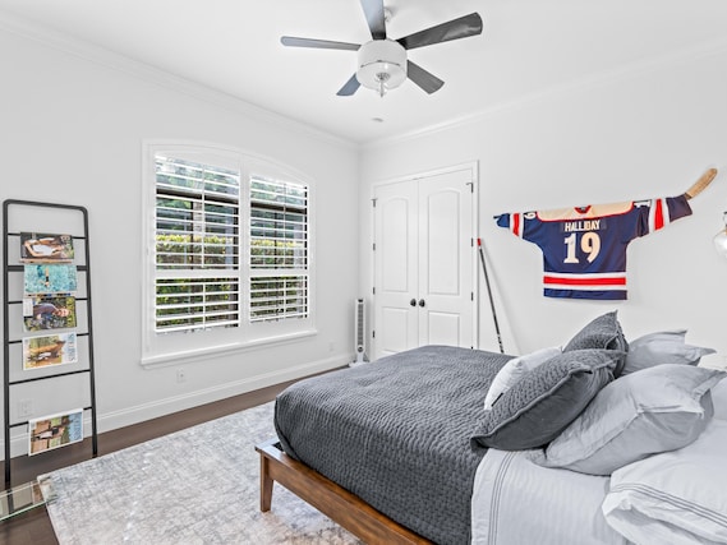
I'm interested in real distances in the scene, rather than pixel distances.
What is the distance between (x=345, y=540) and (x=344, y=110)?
351 cm

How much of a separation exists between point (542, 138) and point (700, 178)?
122 centimetres

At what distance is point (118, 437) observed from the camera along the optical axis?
2987 millimetres

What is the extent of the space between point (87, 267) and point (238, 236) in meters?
1.25

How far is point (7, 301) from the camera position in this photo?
255 centimetres

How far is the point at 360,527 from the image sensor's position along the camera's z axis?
1.57 meters

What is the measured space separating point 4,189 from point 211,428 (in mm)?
2090

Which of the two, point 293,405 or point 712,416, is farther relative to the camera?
point 293,405

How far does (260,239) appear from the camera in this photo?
13.3 feet

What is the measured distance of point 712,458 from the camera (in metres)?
1.01

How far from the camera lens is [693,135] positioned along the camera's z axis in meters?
2.78

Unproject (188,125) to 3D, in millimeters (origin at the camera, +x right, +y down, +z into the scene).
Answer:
(-1487, -1253, 3502)

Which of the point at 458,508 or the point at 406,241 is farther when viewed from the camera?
the point at 406,241

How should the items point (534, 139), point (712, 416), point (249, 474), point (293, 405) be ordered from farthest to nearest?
point (534, 139) → point (249, 474) → point (293, 405) → point (712, 416)

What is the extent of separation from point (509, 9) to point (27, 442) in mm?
4080

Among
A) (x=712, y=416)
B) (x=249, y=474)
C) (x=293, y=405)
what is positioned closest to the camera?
(x=712, y=416)

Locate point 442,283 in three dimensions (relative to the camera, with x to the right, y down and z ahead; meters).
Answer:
(0.84, 0.12, 4.24)

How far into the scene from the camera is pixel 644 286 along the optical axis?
302cm

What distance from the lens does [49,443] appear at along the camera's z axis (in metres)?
2.60

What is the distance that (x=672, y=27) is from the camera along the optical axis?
2.53m

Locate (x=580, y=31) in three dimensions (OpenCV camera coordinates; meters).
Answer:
(1.42, -1.58, 2.58)

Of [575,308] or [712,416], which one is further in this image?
[575,308]

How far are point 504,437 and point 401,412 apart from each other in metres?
0.49
